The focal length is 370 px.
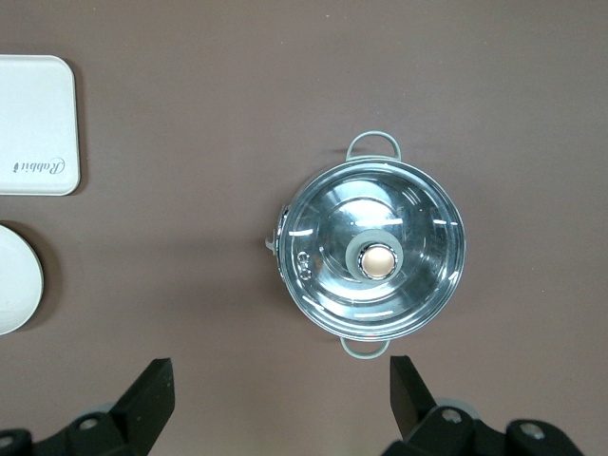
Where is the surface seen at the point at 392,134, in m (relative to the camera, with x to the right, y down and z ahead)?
(0.137, -0.151, 0.583)

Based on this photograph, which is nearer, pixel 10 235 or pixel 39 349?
pixel 10 235

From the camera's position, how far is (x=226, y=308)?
62.6 cm

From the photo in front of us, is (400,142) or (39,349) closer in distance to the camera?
(400,142)

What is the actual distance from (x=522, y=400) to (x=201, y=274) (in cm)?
59.4

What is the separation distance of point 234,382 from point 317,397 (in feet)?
0.488

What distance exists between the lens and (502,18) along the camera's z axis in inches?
21.91

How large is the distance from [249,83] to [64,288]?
0.471 metres

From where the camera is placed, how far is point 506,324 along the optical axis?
61.5 cm

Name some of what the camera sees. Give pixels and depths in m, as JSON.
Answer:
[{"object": "pot", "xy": [373, 250], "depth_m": 0.420}]

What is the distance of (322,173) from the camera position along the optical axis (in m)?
0.466

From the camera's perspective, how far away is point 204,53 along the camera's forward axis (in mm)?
576

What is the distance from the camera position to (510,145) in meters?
0.579

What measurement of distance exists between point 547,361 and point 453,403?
0.571 ft

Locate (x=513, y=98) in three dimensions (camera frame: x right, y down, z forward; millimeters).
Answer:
(324, -205, 570)

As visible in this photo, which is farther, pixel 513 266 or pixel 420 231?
pixel 513 266

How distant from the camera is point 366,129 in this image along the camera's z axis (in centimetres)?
58.3

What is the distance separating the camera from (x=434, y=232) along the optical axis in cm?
50.4
